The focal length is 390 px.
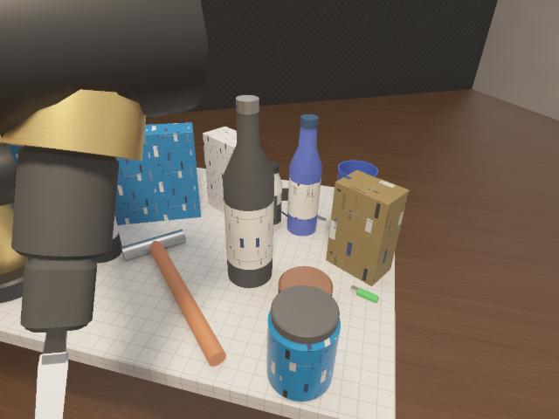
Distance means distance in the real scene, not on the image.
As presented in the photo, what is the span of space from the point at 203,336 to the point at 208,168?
1.245 feet

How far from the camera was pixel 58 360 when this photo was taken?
202mm

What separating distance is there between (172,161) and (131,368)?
0.370 m

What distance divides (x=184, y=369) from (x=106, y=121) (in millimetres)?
386

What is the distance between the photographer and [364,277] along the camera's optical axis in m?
0.645

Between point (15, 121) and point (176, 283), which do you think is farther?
point (176, 283)

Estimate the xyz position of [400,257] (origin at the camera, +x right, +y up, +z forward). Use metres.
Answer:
(0.531, -0.213, 1.691)

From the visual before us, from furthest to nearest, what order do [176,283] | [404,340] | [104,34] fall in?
[404,340] → [176,283] → [104,34]

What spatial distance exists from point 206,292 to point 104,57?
0.470 metres

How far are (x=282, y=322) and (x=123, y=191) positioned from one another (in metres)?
0.463

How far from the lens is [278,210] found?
75.0 centimetres

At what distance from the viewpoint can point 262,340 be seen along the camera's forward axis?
1.790 ft

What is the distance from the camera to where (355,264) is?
648 mm

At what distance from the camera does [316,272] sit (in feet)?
2.023

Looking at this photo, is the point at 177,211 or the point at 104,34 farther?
the point at 177,211

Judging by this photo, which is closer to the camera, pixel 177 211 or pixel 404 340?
pixel 177 211

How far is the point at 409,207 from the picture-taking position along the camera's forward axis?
80.86 inches

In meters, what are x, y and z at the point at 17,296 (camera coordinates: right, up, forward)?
(-0.402, -0.134, 0.593)

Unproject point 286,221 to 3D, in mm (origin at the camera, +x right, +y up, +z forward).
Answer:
(14, -24, 801)

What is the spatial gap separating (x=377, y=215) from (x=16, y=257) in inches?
22.02

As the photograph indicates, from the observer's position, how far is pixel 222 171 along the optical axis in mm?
763

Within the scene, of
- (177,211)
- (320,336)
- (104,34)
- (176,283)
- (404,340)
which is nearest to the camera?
(104,34)

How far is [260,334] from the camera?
0.553 m
